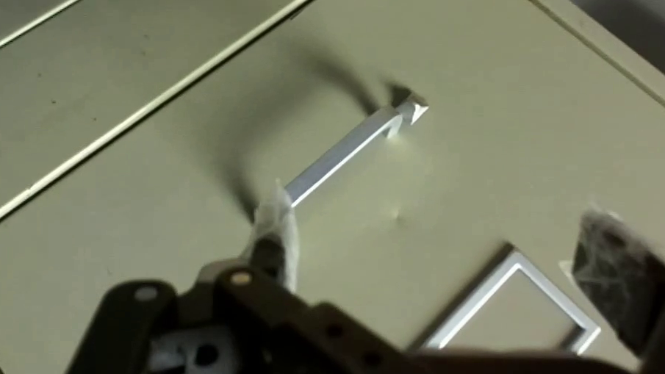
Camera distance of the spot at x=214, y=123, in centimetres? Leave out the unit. 30
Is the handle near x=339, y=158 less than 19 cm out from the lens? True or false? false
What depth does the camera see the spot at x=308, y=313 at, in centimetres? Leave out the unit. 10
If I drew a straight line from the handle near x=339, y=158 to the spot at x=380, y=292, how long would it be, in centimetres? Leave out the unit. 7
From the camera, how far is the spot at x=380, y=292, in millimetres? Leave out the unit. 268
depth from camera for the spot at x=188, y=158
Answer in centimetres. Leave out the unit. 29
